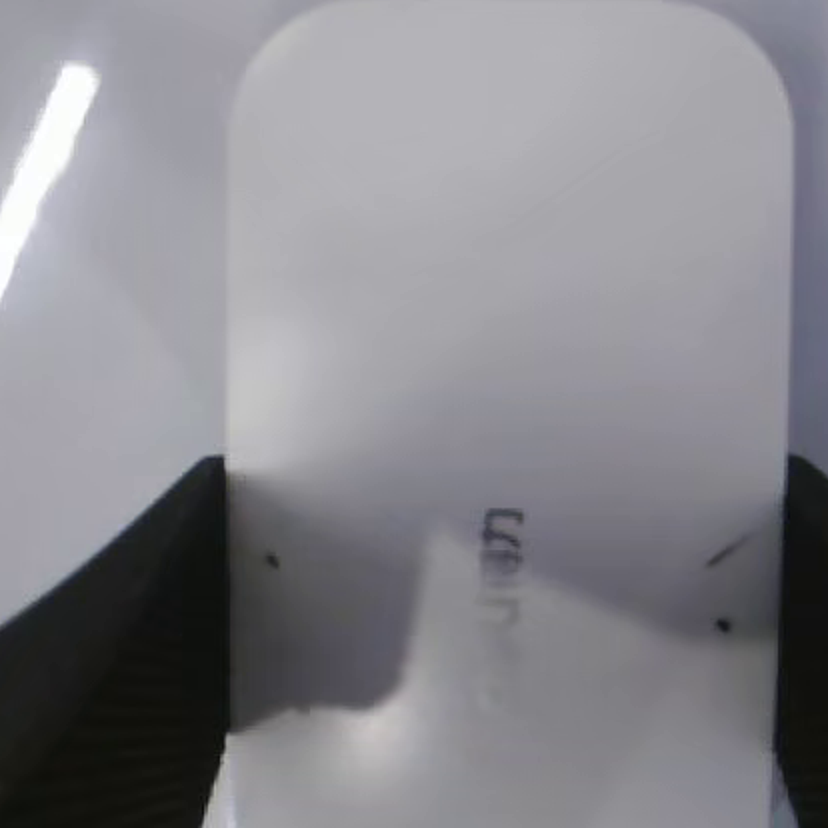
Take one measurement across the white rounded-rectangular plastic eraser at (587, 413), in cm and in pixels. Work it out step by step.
Real size ≈ 5.9 cm
Edge pixels: (228, 413), (784, 413)
Size in pixels = 784 − 228 = 556 px
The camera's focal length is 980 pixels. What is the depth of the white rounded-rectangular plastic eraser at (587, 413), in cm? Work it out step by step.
Distance = focal length × real size / size in pixels = 980 × 5.9 / 556 = 10.4 cm
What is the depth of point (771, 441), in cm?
10.5
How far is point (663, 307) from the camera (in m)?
0.104
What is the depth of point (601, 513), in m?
0.105
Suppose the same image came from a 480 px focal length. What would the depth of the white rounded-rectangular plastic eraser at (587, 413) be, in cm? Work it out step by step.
Distance = focal length × real size / size in pixels = 480 × 5.9 / 556 = 5.1 cm
